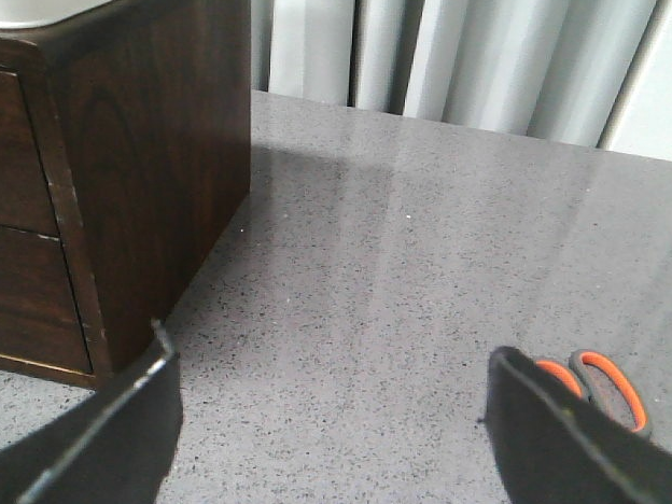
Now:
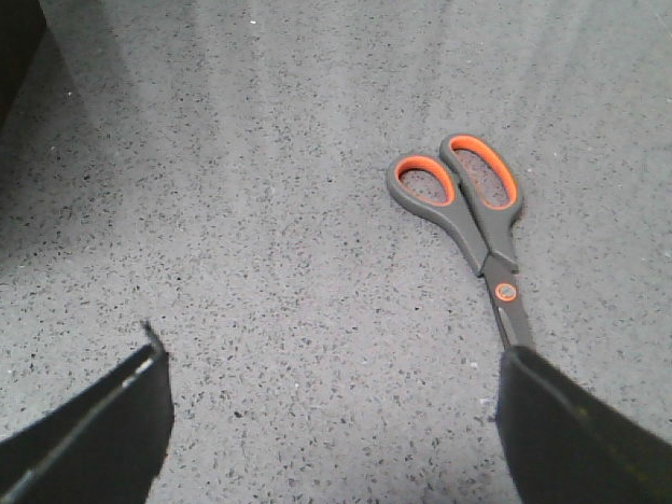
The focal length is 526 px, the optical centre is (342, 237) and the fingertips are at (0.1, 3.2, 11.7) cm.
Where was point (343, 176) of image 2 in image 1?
[476, 362]
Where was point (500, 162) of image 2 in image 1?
[629, 385]
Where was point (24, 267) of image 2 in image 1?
[202, 378]
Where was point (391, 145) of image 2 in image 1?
[523, 346]
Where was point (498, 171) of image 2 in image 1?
[626, 394]
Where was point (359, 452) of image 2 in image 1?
out of view
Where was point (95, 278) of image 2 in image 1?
[256, 402]
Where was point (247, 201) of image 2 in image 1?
[389, 365]
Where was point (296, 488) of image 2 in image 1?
out of view
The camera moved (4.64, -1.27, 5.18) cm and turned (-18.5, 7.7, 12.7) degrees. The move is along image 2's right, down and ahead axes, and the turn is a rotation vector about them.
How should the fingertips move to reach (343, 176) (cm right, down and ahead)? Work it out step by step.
Match in image 1: (476, 362)
Lens distortion: small
Corrected for the turn = (476, 362) rotated by (18.5, -7.7, -12.7) degrees = (406, 166)
Disparity in x = 406 − 343 = 63 px
Pixels from centre = 406 − 342 = 64 px
Depth = (focal length × move right − pixels from centre × move ahead) / disparity = (526 × 4.64 − 64 × 5.18) / 63 = (2440.64 − 331.52) / 63 = 2109.12 / 63 = 33.5 cm
Right of the camera = (x − centre x) × depth / focal length = (343 − 342) × 33.5 / 526 = 0.1 cm
Down from the camera = (y − centre y) × depth / focal length = (176 − 237) × 33.5 / 526 = -3.9 cm
Offset = (right, down, depth) − fingertips = (0.1, -3.9, 33.5) − (0.1, 3.2, 11.7) = (0.0, -7.1, 21.8) cm
Would the fingertips close on that exact spot? no
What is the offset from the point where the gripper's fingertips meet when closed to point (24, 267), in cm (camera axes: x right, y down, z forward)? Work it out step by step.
Match in image 1: (202, 378)
Lens distortion: small
Corrected for the turn = (202, 378) rotated by (18.5, -7.7, -12.7) degrees = (147, 243)
Disparity in x = 147 − 24 = 123 px
Pixels from centre = 147 − 342 = -195 px
Depth = (focal length × move right − pixels from centre × move ahead) / disparity = (526 × 4.64 − (-195) × 5.18) / 123 = (2440.64 − (-1010.1)) / 123 = 3450.74 / 123 = 28.1 cm
Right of the camera ≈ -16.8 cm
Down from the camera ≈ 1.6 cm
Offset = (right, down, depth) − fingertips = (-16.8, 1.6, 28.1) − (0.1, 3.2, 11.7) = (-16.9, -1.6, 16.4) cm
Would the fingertips close on that exact spot? no
